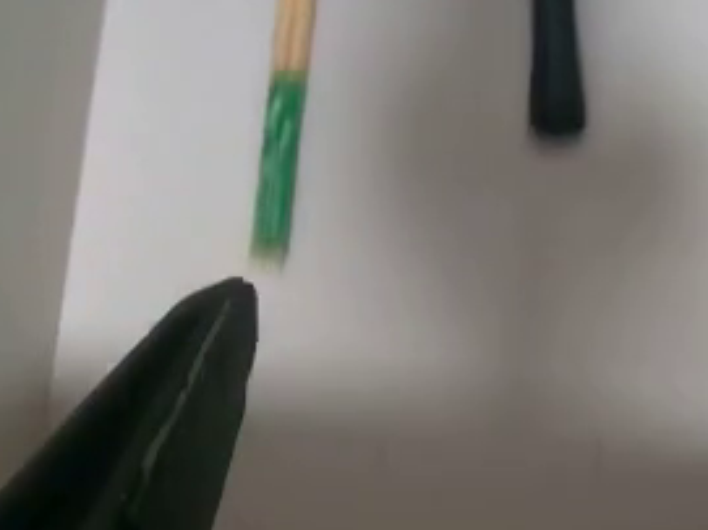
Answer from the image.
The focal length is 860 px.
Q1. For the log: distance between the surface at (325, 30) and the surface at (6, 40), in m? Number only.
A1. 0.109

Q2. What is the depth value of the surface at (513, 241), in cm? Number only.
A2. 31.4

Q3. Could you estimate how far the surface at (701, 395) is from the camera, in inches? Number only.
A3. 11.3

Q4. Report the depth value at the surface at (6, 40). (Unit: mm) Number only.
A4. 324

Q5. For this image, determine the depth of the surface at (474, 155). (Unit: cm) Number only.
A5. 32.3

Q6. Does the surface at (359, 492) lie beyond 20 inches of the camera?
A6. No

